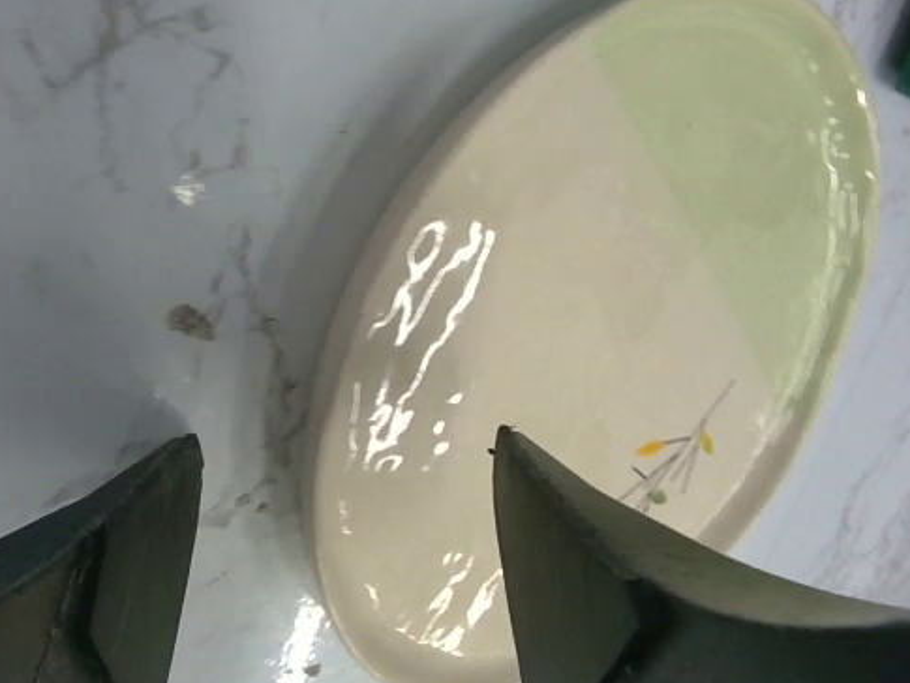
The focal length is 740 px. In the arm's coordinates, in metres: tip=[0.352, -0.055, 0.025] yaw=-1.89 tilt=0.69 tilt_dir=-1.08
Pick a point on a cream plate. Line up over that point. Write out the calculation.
Cream plate: at (616, 269)
Going straight down, the gripper lands at: (301, 417)
Offset right in the image ≈ 0.096 m
Offset up in the image ≈ 0.020 m
Image right, in the arm's axes = (cos(yaw), sin(yaw)) = (cos(-1.89), sin(-1.89)) = (-0.314, -0.949)
Image up, in the arm's axes = (-sin(yaw), cos(yaw)) = (0.949, -0.314)
Move = offset right × image right + offset up × image up = 0.096 × (-0.314, -0.949) + 0.020 × (0.949, -0.314) = (-0.011, -0.097) m
Target = tip + move = (0.352, -0.055) + (-0.011, -0.097) = (0.341, -0.152) m
Length of the move = √((-0.011)² + (-0.097)²) = 0.098 m
Lined up before the move (within 0.02 m)? 0.098 ≥ 0.02, so no
